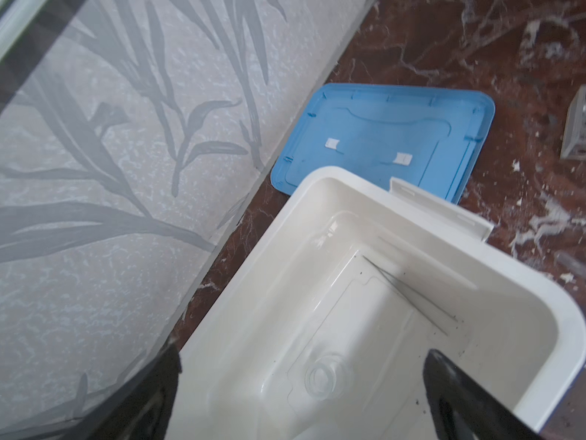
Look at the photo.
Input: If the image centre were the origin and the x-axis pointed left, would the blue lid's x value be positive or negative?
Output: negative
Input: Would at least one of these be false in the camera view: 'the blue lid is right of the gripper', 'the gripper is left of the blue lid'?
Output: no
